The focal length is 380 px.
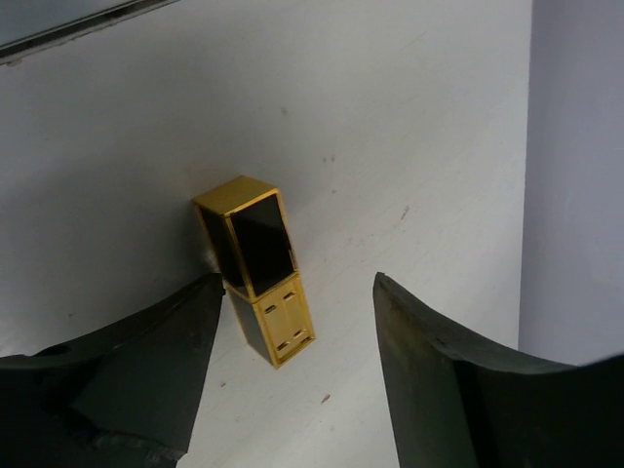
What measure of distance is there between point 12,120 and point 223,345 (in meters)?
0.107

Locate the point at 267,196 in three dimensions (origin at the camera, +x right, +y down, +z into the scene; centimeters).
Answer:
(-1.5, -1.4, 12.7)

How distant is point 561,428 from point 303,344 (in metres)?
0.121

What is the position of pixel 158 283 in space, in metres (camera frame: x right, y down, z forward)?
(-0.054, 0.015, 0.134)

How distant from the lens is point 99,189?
4.45 inches

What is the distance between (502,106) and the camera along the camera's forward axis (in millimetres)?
260

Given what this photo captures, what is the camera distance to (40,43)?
0.095m

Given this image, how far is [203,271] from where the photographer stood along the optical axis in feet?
0.474

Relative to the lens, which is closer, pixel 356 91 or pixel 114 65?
pixel 114 65

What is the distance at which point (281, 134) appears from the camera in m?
0.149

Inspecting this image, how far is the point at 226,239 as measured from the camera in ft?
0.409

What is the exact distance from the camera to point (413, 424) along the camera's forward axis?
93mm

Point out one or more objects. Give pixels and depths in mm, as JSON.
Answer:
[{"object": "white table", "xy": [409, 106], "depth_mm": 195}, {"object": "gold lipstick", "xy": [254, 269], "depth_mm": 131}]

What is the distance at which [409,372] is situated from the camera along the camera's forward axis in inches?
3.79

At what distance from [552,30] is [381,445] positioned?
0.341 m

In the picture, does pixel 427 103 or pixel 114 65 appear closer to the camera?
pixel 114 65

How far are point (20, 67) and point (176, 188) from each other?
51 millimetres

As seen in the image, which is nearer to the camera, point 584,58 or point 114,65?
point 114,65
